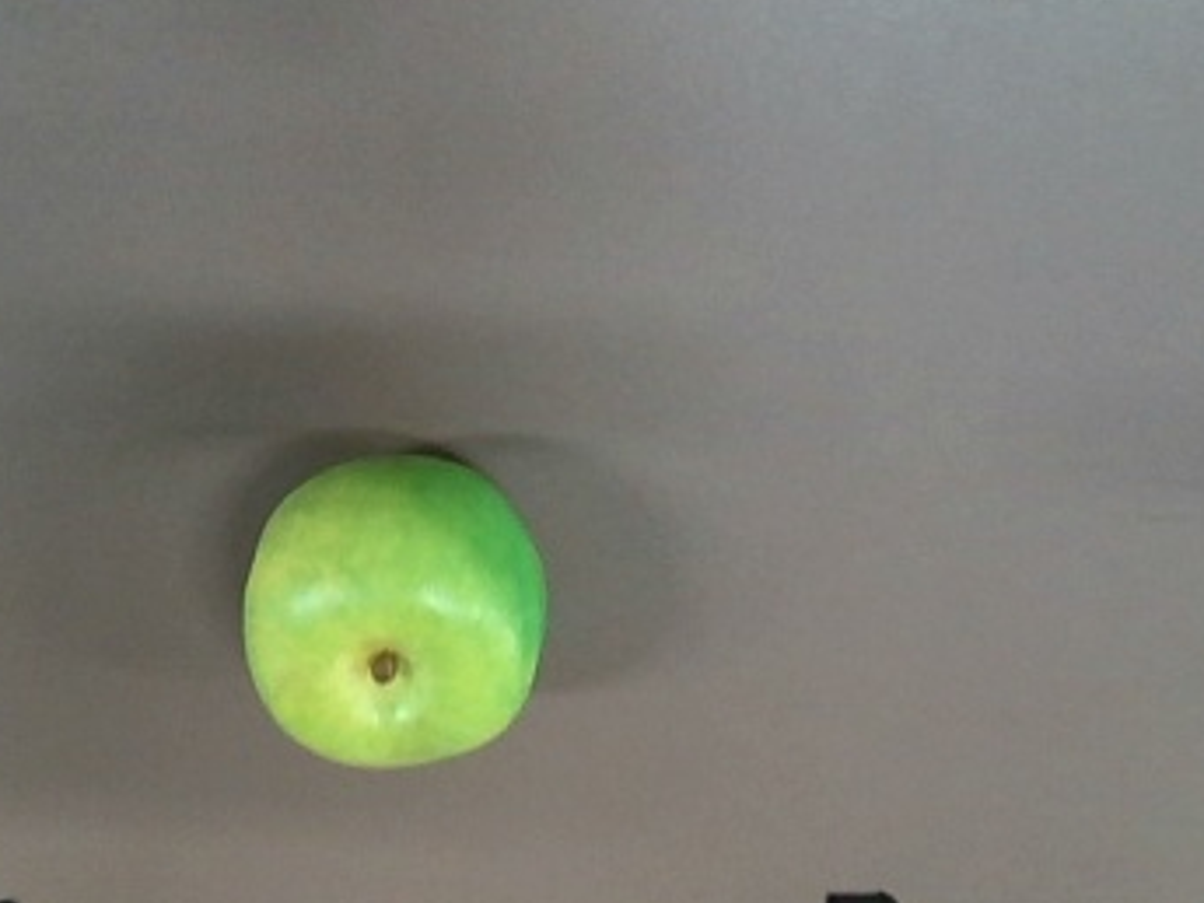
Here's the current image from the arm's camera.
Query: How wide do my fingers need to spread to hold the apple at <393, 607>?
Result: I'd say 77mm.
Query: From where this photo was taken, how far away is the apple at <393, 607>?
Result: I'd estimate 328mm.
